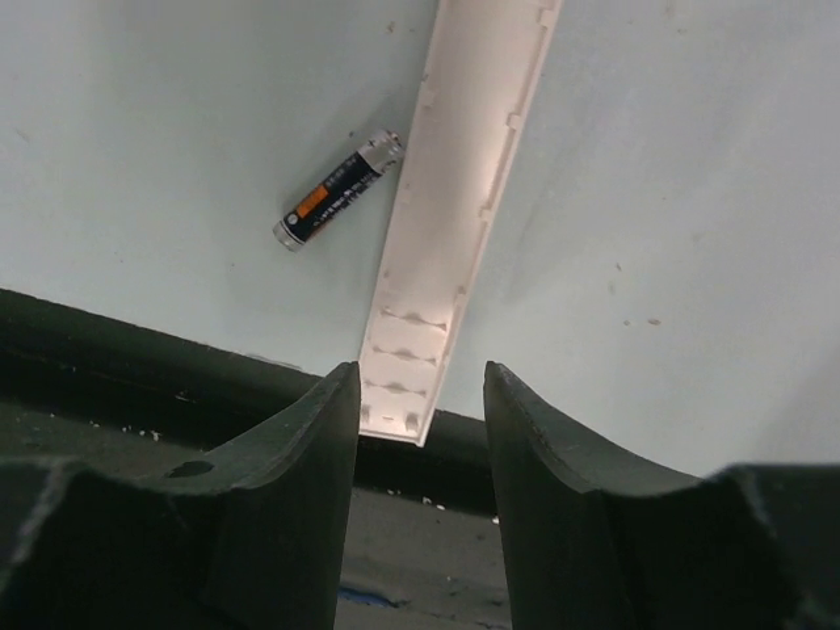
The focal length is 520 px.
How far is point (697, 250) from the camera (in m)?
0.16
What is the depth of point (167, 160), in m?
0.14
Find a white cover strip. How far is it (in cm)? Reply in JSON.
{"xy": [488, 49], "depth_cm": 13.1}
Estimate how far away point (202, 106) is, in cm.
13.5
